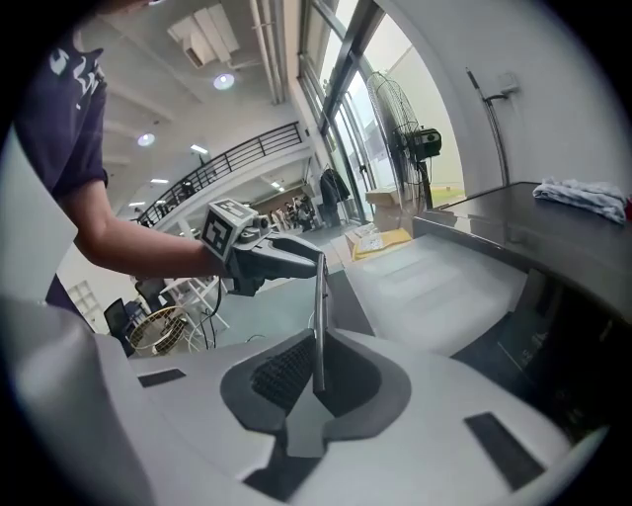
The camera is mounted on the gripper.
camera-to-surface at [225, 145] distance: 13.2 ft
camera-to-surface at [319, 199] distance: 15.7 ft
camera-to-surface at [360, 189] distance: 9.6 ft
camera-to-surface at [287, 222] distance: 17.4 ft
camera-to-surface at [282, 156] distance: 14.4 ft
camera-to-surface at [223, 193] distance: 15.1 ft
